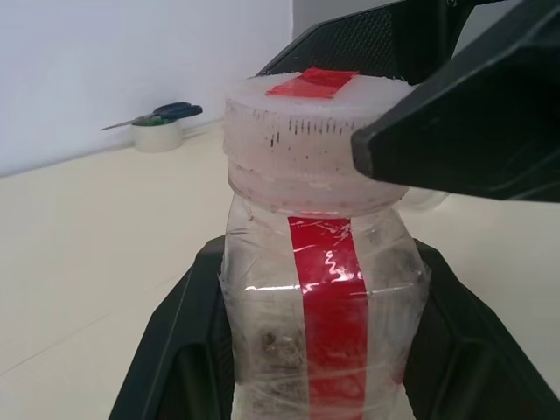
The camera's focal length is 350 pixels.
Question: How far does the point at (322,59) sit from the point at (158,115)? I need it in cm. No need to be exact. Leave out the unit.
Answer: 58

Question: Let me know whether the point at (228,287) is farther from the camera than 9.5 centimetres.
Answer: No

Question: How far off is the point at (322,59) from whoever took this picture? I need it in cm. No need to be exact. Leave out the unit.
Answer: 9

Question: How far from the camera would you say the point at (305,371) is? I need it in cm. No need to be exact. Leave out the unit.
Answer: 6

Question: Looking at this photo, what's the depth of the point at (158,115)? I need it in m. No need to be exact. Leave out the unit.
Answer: 0.60

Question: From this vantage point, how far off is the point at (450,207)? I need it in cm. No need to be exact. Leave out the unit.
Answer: 42

